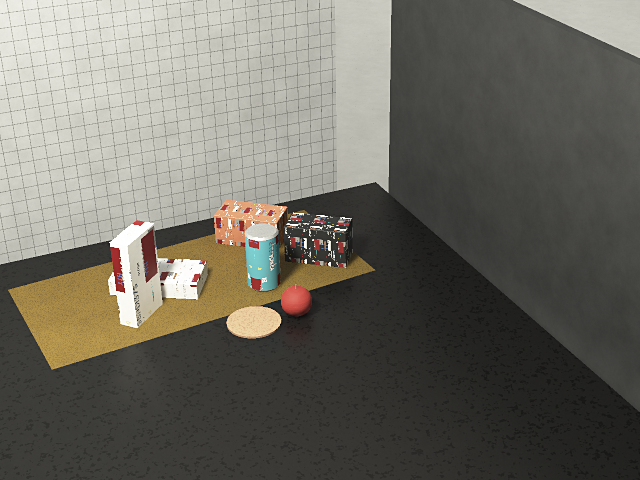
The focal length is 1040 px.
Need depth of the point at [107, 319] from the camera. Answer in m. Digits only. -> 1.98
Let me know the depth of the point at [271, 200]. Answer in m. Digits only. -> 2.67
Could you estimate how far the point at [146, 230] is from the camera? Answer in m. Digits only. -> 1.91
